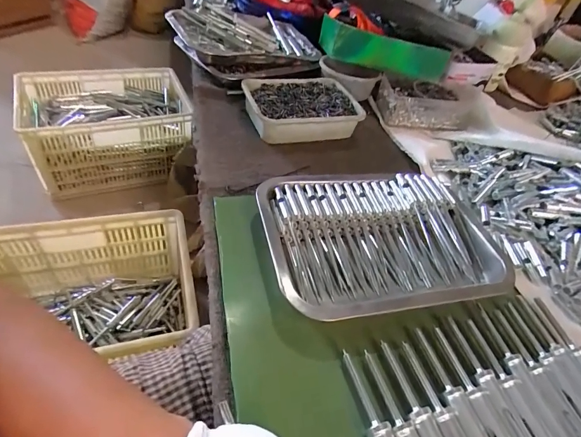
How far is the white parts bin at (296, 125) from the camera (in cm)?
57.4
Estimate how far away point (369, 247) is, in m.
0.382
